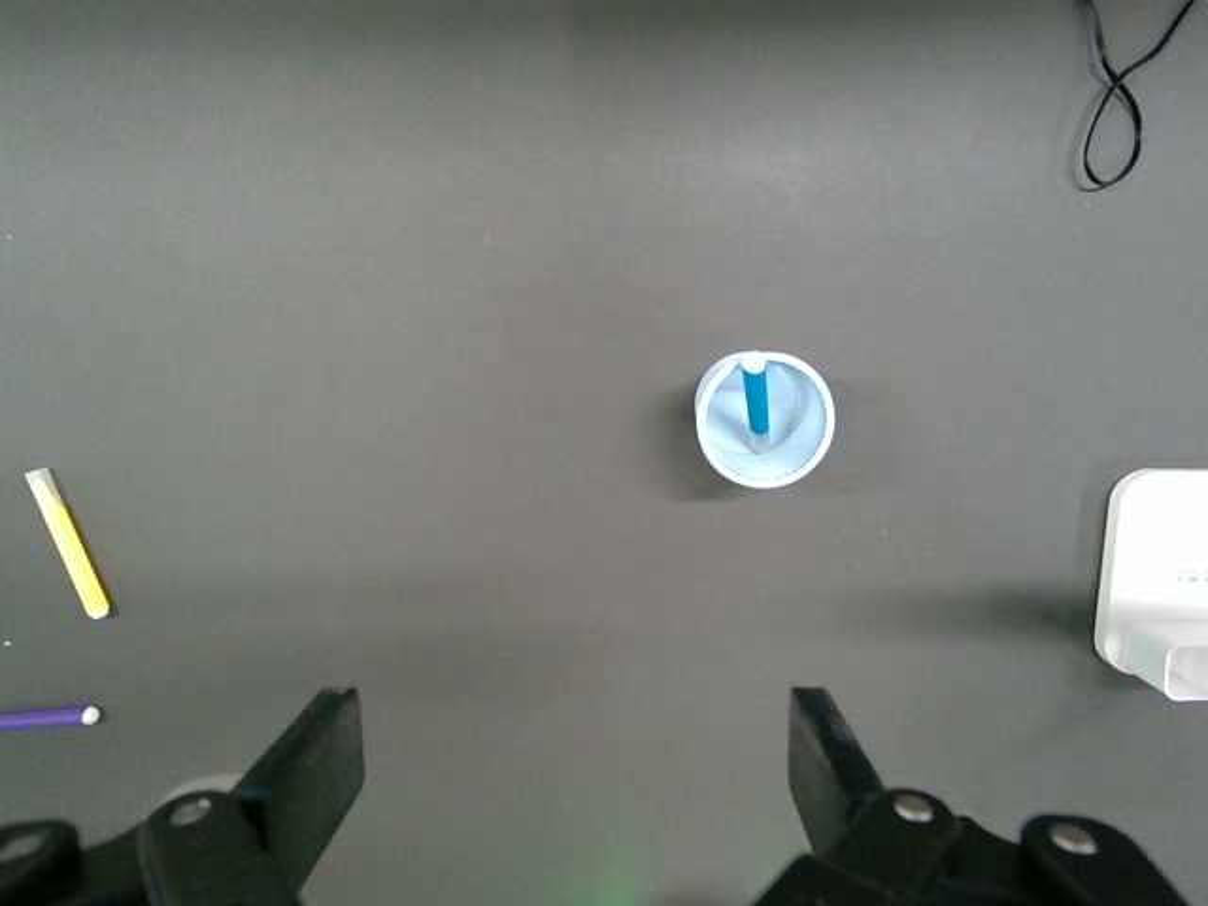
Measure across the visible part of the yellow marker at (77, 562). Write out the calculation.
Actual size ~ 13.0 cm
Endpoints: (37, 471), (101, 616)
Apparent size = sqrt((101 - 37)**2 + (616 - 471)**2) = 158 px
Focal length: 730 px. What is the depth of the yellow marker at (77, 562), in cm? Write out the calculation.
Distance = focal length * actual size / apparent size = 730 * 13.0 / 158 = 60.1 cm
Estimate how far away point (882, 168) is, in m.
0.55
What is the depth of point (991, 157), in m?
0.54
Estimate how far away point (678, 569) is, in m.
0.60
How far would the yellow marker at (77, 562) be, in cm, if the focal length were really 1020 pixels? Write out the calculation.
Distance = focal length * actual size / apparent size = 1020 * 13.0 / 158 = 83.9 cm
